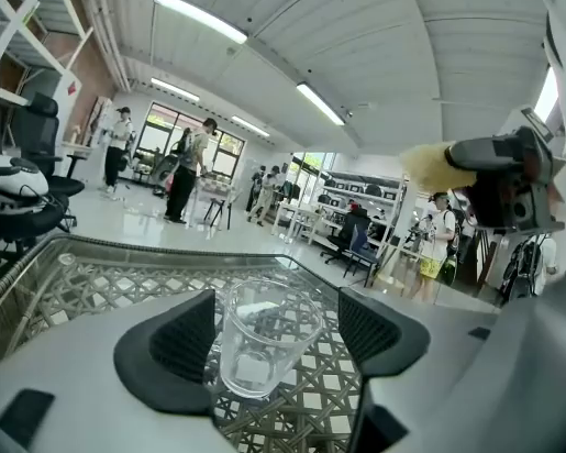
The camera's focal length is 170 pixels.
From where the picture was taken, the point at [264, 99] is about 10 feet away.
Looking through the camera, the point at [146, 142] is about 12 feet away.
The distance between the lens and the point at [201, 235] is 7 feet.
